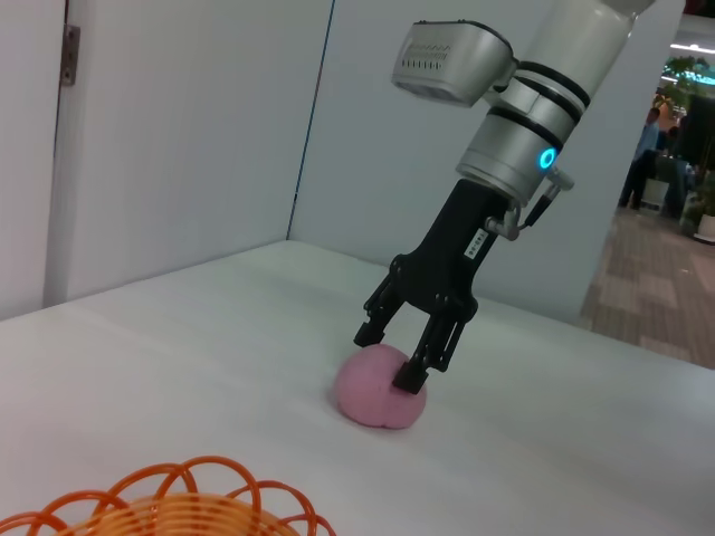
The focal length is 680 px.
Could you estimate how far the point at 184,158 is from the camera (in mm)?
691

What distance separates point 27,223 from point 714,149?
452.4 centimetres

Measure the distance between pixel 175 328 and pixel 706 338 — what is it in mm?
2633

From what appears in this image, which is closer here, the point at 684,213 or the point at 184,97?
the point at 184,97

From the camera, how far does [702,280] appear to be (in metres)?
3.754

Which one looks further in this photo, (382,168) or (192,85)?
(382,168)

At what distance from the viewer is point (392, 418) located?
0.482 metres

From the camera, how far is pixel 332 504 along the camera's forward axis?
398mm

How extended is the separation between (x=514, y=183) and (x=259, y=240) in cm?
50.0

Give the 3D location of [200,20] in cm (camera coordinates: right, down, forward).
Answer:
(-14.1, -23.7, 64.9)

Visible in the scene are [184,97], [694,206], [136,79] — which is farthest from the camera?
[694,206]

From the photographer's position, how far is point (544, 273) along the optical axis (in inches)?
34.38

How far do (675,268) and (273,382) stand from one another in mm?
3900

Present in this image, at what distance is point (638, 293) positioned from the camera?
320.4 cm

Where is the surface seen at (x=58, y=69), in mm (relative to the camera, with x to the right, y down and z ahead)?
(-222, -154, 523)

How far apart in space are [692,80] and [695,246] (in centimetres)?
120.6

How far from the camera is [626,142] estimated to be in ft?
2.655

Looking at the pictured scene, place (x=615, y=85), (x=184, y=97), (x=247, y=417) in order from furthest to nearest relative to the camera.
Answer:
(x=615, y=85), (x=184, y=97), (x=247, y=417)

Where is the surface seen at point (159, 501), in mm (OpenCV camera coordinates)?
(-86, 105, 311)

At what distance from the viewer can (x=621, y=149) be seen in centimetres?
81.3

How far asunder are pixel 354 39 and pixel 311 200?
0.721 ft

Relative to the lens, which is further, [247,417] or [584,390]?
[584,390]

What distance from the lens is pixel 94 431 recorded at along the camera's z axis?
421 mm
